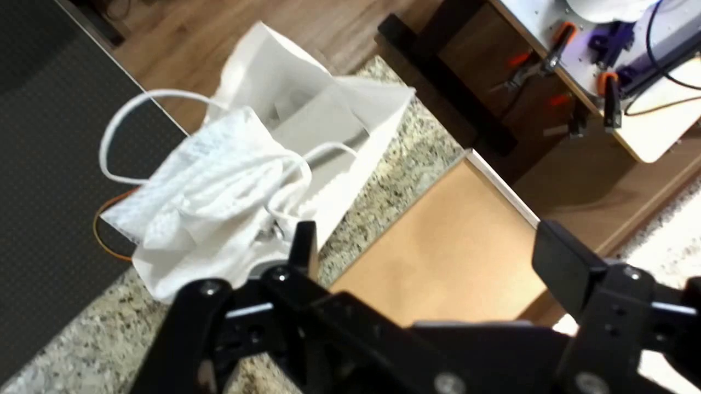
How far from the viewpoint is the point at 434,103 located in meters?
1.51

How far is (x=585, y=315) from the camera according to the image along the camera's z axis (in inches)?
3.57

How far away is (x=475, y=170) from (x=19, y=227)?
1.58 m

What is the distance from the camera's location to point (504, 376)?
8.1 cm

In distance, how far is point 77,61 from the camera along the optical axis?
1.40 metres

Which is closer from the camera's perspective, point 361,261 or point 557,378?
point 557,378

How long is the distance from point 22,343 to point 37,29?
3.666 feet

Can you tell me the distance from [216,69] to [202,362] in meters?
1.52

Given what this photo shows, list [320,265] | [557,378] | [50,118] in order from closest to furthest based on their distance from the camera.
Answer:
[557,378]
[320,265]
[50,118]

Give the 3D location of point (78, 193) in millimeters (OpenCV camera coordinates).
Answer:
(-978, -16, 1433)

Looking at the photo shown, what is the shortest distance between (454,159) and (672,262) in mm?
449

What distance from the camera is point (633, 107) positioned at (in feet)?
2.47

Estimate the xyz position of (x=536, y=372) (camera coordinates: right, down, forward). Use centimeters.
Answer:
(3.7, 3.5, 8.1)

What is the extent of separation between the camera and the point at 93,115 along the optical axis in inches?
55.75

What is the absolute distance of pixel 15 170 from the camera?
4.614ft

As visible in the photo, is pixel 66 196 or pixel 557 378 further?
pixel 66 196

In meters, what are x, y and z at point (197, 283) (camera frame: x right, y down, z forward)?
(-0.042, 0.023, 0.108)

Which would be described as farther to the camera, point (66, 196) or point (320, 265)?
point (66, 196)

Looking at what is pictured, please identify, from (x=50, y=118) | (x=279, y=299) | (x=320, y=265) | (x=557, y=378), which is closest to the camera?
(x=557, y=378)

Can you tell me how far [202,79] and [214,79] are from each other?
40 mm

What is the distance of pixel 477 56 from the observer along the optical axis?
1.53 meters

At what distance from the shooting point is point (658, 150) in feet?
2.50

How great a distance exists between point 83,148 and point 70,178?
11.6cm
